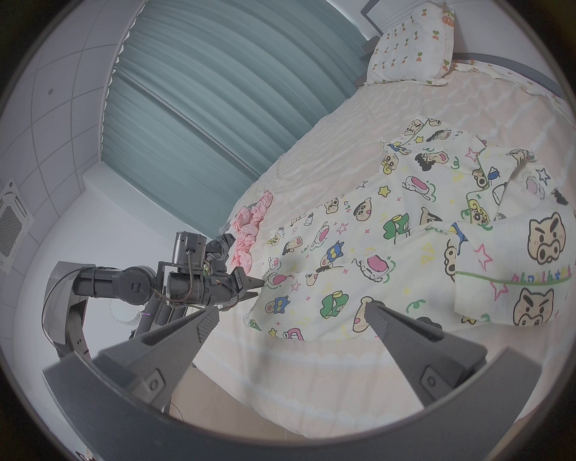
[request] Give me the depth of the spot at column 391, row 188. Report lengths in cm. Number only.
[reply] 24.4
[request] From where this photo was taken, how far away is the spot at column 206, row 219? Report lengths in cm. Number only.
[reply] 229.9
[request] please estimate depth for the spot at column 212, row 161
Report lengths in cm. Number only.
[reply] 159.2
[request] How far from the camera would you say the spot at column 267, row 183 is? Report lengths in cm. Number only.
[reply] 102.7
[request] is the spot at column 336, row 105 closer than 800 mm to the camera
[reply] no
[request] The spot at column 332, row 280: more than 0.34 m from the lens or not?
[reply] no
